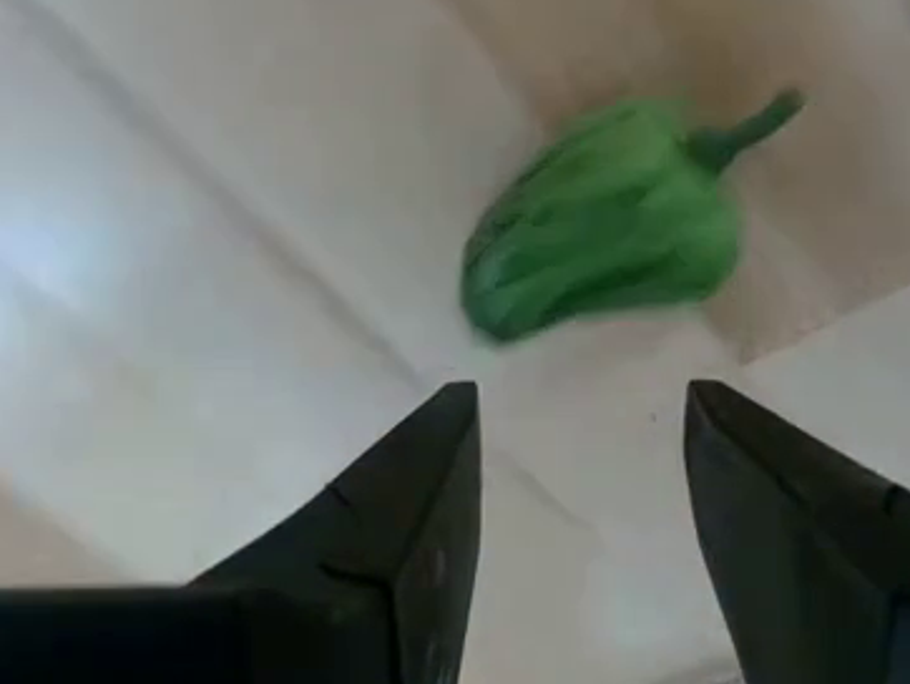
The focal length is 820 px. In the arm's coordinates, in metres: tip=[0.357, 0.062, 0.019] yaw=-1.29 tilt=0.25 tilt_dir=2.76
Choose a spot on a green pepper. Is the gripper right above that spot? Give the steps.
Green pepper: at (609, 235)
Going straight down, the gripper lands at: (600, 326)
Gap right in the image ≈ 0.001 m
Gap up in the image ≈ 0.022 m
Image right, in the arm's axes = (cos(yaw), sin(yaw)) = (cos(-1.29), sin(-1.29)) = (0.277, -0.961)
Image up, in the arm's axes = (-sin(yaw), cos(yaw)) = (0.961, 0.277)
Move = gap right * image right + gap up * image up = 0.001 * (0.277, -0.961) + 0.022 * (0.961, 0.277) = (0.021, 0.005) m
Goal = tip + move = (0.357, 0.062) + (0.021, 0.005) = (0.378, 0.067) m
Length of the move = sqrt(0.021^2 + 0.005^2) = 0.022 m
Lined up (within 0.02 m)? 0.022 >= 0.02, so no
